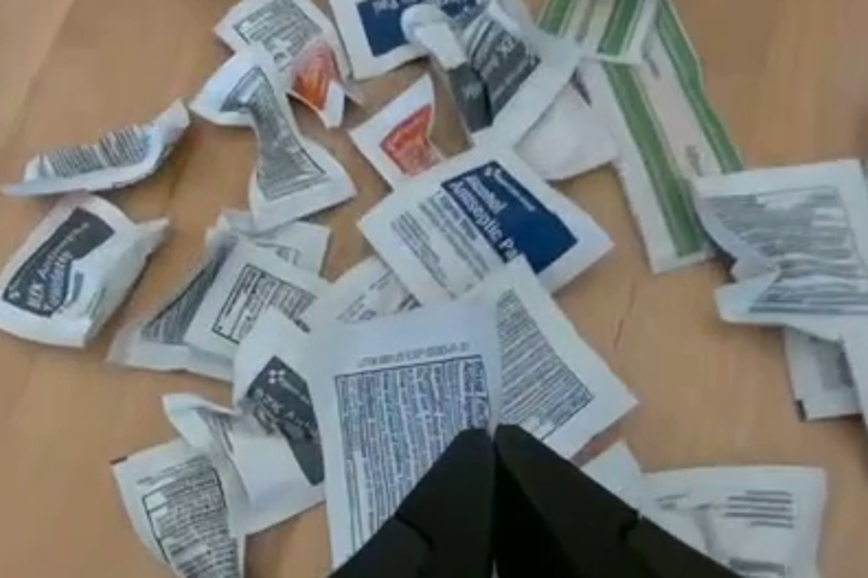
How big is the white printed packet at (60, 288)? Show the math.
Physical size ≈ 4.7 cm
Endpoints: (27, 338), (114, 207)
Size in pixels = √((114 − 27)² + (338 − 207)²) = 157 px
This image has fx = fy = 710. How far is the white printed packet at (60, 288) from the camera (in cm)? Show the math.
Distance = focal length × physical size ÷ size in pixels = 710 × 4.7 ÷ 157 = 21.3 cm
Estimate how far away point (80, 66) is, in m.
0.24
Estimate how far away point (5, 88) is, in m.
0.24
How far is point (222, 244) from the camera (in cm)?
20.5
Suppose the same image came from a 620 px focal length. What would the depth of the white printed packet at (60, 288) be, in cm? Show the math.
Distance = focal length × physical size ÷ size in pixels = 620 × 4.7 ÷ 157 = 18.6 cm
